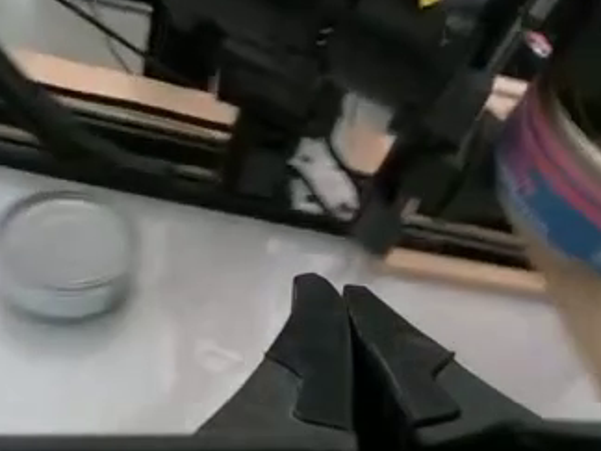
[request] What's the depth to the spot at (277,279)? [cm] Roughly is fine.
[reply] 42
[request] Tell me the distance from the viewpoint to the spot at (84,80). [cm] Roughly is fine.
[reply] 49
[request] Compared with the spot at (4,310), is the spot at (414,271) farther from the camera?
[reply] Yes.
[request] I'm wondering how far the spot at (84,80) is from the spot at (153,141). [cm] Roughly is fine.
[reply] 10
